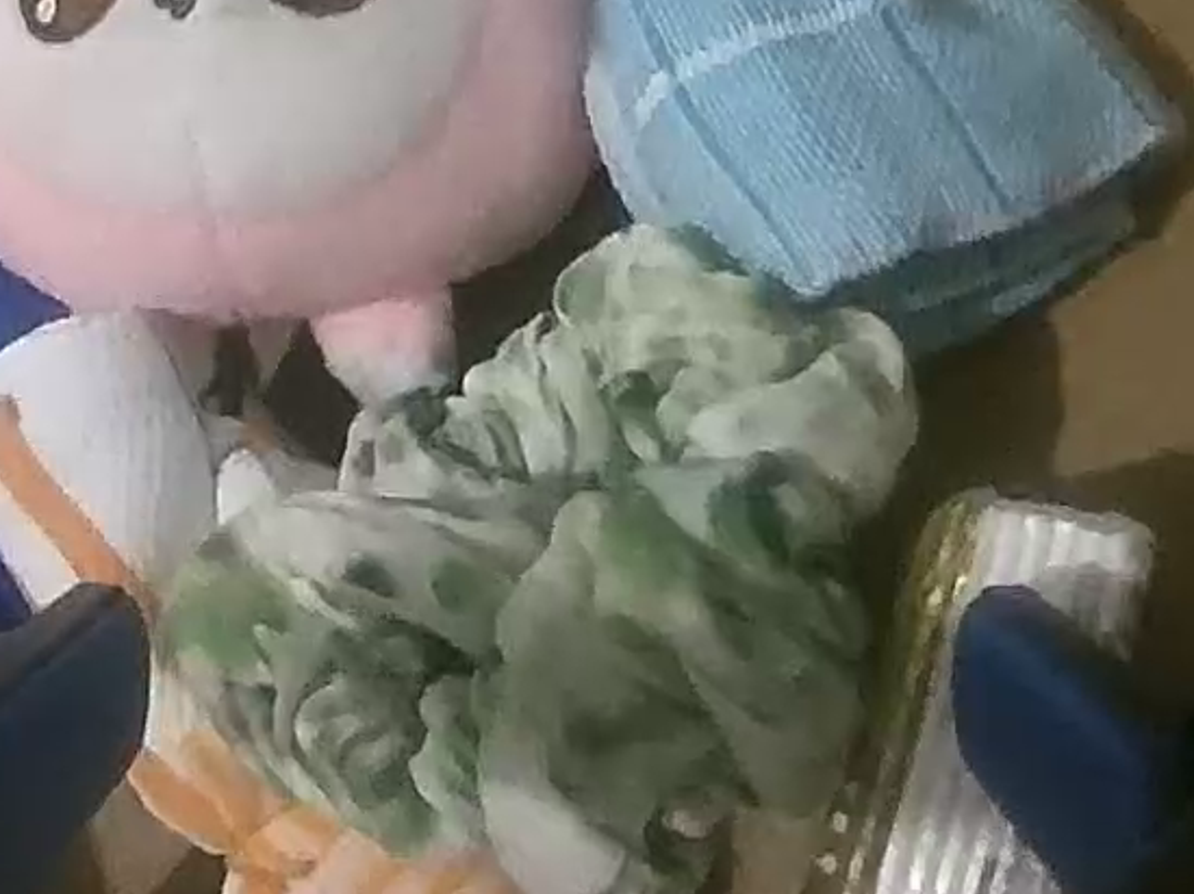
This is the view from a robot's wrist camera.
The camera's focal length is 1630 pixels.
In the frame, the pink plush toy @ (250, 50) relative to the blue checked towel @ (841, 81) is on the left.
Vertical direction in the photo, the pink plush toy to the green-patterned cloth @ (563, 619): down.
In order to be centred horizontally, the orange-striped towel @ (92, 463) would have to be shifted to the right.
